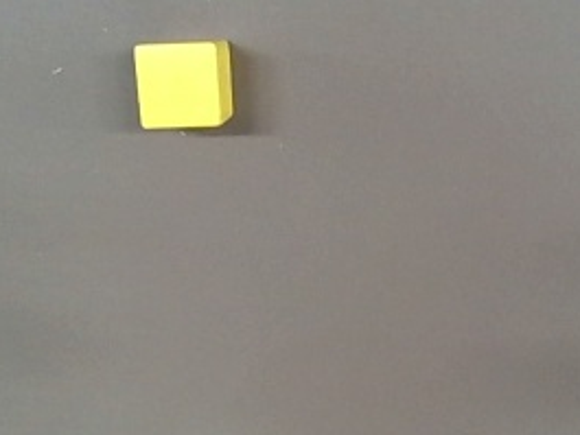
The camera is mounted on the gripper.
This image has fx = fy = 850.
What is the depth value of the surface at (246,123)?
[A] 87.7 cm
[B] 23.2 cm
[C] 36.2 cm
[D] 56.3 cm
D
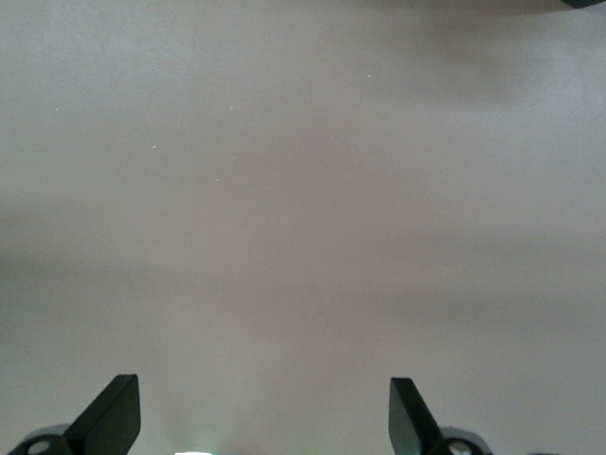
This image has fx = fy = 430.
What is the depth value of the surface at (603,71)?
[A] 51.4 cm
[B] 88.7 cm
A
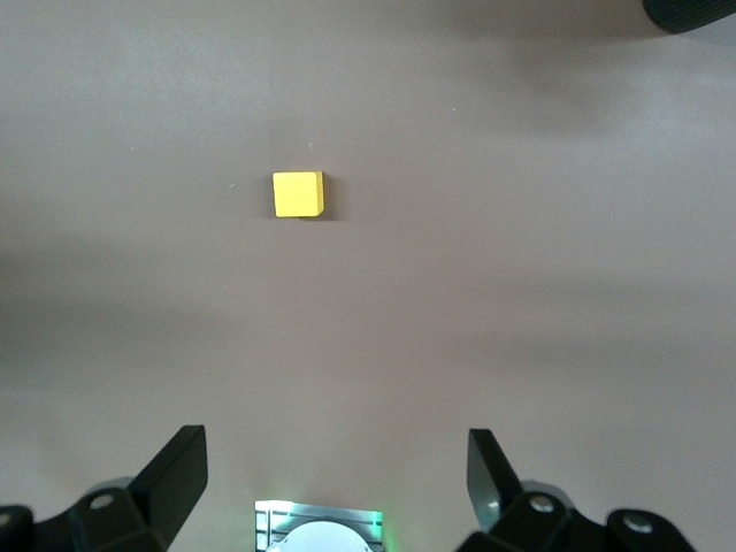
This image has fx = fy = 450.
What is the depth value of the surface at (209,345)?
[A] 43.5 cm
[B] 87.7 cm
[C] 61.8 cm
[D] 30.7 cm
C
